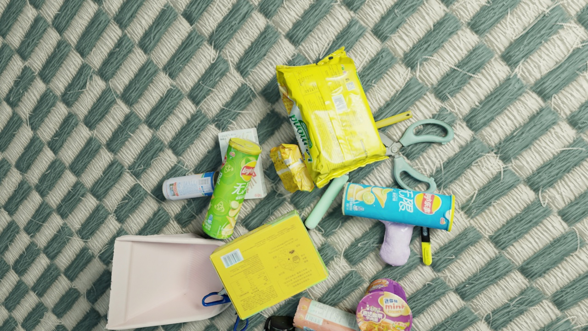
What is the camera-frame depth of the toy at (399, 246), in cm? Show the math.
Edges: (396, 222), (396, 266)
Real size parallel to the image plane ≈ 9.1 cm
Size in pixels = 266 − 222 = 44 px
Focal length ≈ 420 px
Distance from the camera = focal length × real size ÷ size in pixels = 420 × 9.1 ÷ 44 = 86.9 cm
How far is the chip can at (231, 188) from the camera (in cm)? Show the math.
Edges: (246, 139), (215, 238)
Real size parallel to the image plane ≈ 22.3 cm
Size in pixels = √((246 − 215)² + (238 − 139)²) = 104 px
Distance from the camera = focal length × real size ÷ size in pixels = 420 × 22.3 ÷ 104 = 90.1 cm
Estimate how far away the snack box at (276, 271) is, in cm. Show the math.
Edges: (223, 286), (312, 242)
Real size parallel to the image plane ≈ 21.4 cm
Size in pixels = √((312 − 223)² + (286 − 242)²) = 99 px
Distance from the camera = focal length × real size ÷ size in pixels = 420 × 21.4 ÷ 99 = 90.8 cm
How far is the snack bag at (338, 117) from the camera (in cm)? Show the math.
Edges: (279, 65), (323, 186)
Real size parallel to the image plane ≈ 24.7 cm
Size in pixels = √((323 − 279)² + (186 − 65)²) = 129 px
Distance from the camera = focal length × real size ÷ size in pixels = 420 × 24.7 ÷ 129 = 80.4 cm
